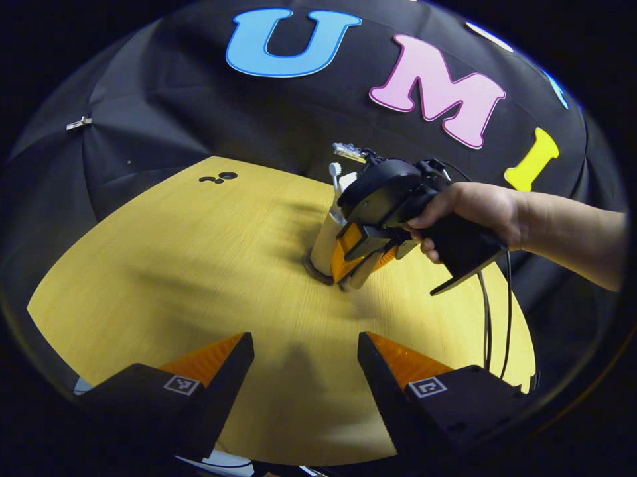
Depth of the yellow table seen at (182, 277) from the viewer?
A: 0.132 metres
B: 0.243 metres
B
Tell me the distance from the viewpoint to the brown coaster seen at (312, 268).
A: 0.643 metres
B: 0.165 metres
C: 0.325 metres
C
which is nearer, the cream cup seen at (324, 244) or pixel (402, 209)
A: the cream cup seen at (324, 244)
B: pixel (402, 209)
B
